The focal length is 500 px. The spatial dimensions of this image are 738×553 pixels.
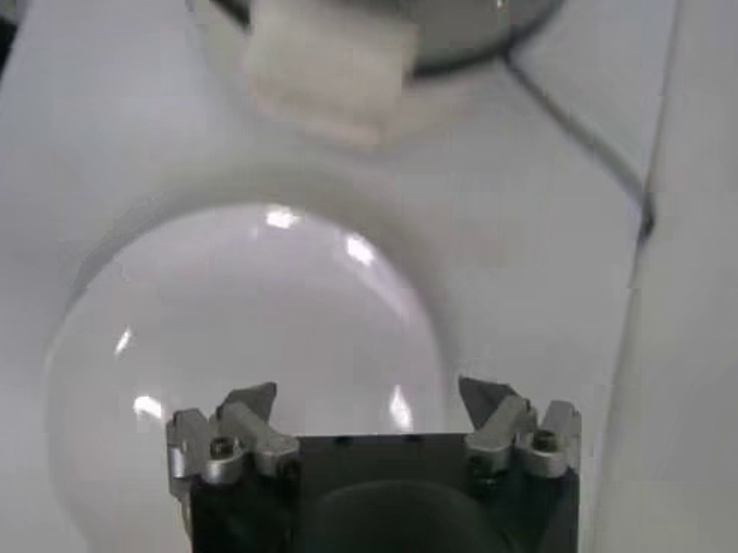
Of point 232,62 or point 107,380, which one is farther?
point 232,62

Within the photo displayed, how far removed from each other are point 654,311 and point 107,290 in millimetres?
482

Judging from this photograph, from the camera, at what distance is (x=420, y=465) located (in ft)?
0.492

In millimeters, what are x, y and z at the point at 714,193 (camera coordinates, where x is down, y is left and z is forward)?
(-72, -298, 433)

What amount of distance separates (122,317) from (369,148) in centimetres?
25.5

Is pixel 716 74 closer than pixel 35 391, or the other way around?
pixel 35 391

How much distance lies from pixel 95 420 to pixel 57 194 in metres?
0.185

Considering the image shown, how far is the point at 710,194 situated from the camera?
43.8 cm

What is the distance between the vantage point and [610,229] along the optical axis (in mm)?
499

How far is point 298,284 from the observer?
1.400 feet

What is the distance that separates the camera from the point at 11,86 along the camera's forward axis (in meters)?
0.402

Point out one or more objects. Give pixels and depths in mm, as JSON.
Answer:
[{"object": "plate", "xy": [250, 322], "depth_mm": 417}]

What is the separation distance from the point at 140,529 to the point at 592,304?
1.463ft

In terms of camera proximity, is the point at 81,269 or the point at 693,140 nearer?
the point at 81,269

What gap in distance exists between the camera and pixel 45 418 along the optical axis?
1.196 ft

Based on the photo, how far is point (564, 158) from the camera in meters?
0.496

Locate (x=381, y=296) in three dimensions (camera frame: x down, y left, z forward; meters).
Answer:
(0.018, -0.010, 0.435)

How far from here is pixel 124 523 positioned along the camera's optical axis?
0.382 meters
